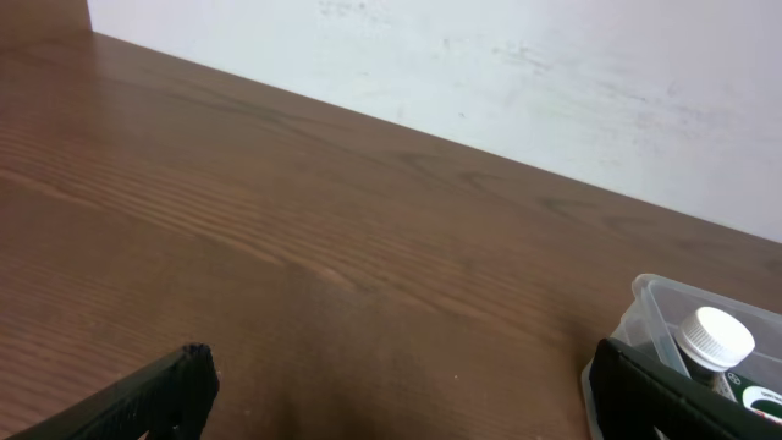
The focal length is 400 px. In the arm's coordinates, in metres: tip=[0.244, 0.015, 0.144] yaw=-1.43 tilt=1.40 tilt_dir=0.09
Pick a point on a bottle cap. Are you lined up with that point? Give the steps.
Bottle cap: pixel (716, 335)
Where the gripper would land if lowered straight down: below the picture
Offset right in the picture ≈ 0.192 m
Offset up in the picture ≈ 0.077 m
Picture right, in the arm's axes = (cos(yaw), sin(yaw)) = (cos(-1.43), sin(-1.43)) = (0.140, -0.990)
Picture up, in the arm's axes = (-sin(yaw), cos(yaw)) = (0.990, 0.140)
Move = offset right × picture right + offset up × picture up = 0.192 × (0.140, -0.990) + 0.077 × (0.990, 0.140) = (0.103, -0.179) m
Goal = tip + move = (0.244, 0.015) + (0.103, -0.179) = (0.347, -0.164) m
Length of the move = √(0.103² + (-0.179)²) = 0.207 m
Lined up (within 0.02 m)? 0.207 ≥ 0.02, so no
